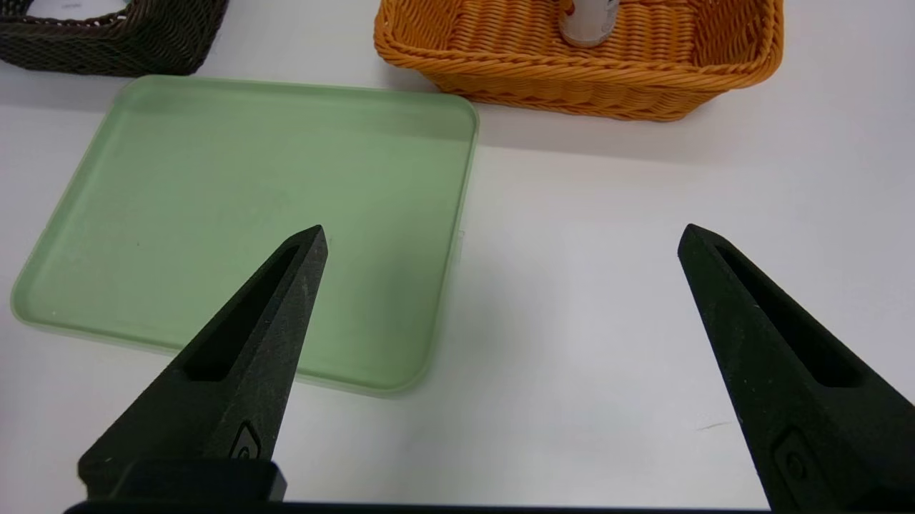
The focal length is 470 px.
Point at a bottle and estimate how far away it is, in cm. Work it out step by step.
Pixel: (592, 26)
Opposite edges: (559, 23), (614, 23)
Size in pixels = 614 - 559 = 55 px
Actual size ≈ 4.8 cm
Distance from the camera = focal length * actual size / size in pixels = 470 * 4.8 / 55 = 41.0 cm
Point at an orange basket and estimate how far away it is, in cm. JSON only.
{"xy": [690, 48], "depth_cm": 41.9}
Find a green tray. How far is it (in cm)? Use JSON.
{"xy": [230, 163], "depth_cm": 44.1}
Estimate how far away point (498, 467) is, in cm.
31.8
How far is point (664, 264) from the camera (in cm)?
35.8
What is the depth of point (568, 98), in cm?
39.6
